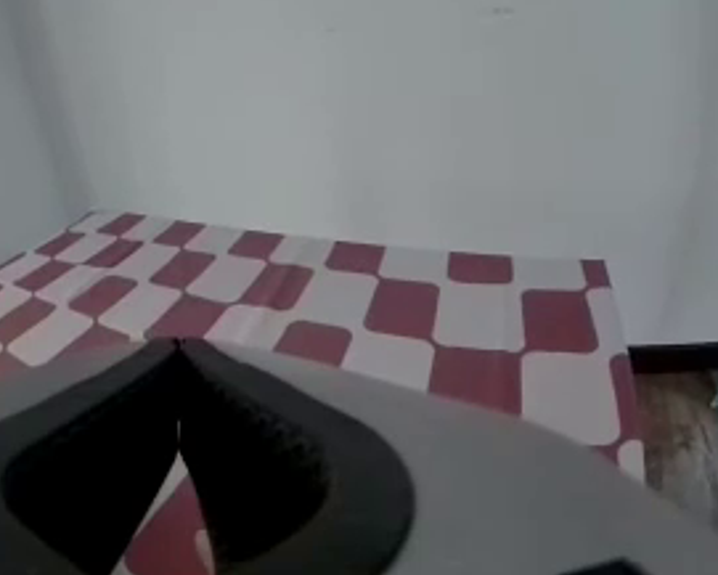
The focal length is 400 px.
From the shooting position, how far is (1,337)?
14.28 inches

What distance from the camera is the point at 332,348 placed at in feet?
1.289

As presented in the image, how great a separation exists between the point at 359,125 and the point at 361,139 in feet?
0.115

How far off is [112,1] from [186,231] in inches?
36.29

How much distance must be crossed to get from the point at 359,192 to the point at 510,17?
21.92 inches

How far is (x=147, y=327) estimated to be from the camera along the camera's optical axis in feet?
1.328

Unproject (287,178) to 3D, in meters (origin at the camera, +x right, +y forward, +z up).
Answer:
(-0.190, 1.113, 0.299)

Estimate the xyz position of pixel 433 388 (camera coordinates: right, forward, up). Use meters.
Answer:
(0.060, 0.355, -0.080)

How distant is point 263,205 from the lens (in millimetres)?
1180

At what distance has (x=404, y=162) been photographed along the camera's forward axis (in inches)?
40.34

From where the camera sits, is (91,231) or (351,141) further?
(351,141)

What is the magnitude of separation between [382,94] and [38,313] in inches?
33.87

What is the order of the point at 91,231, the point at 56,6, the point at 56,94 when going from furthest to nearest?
1. the point at 56,94
2. the point at 56,6
3. the point at 91,231

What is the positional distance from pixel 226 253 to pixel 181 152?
78.9 centimetres

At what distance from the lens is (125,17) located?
0.865 m

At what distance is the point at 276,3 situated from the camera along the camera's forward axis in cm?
81.4

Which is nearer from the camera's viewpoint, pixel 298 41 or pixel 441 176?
pixel 298 41

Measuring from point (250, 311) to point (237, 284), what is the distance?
0.177 feet

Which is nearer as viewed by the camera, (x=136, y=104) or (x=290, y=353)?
(x=290, y=353)

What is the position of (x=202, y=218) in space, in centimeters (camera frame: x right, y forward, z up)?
(-50.5, 126.6, 21.1)

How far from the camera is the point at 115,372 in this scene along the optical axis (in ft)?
0.282

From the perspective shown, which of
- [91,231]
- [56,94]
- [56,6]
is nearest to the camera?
[91,231]

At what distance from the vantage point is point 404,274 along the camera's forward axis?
1.581 feet
